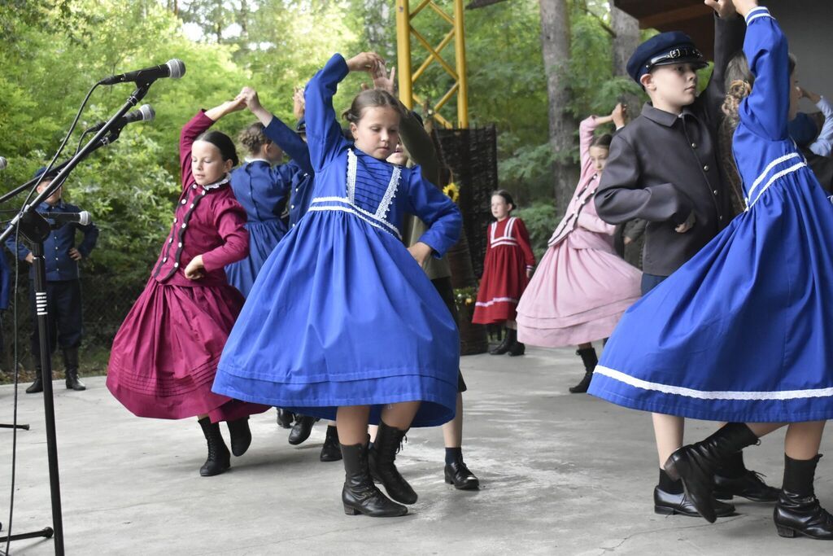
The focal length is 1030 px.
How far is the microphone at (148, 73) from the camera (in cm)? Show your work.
Opposite edges: (98, 83), (185, 66)
True size parallel to the image plane ≈ 27.3 cm
Apparent size = √((185 − 98)² + (83 − 66)²) = 89 px
Depth = focal length × true size ÷ apparent size = 1030 × 27.3 ÷ 89 = 315.9 cm
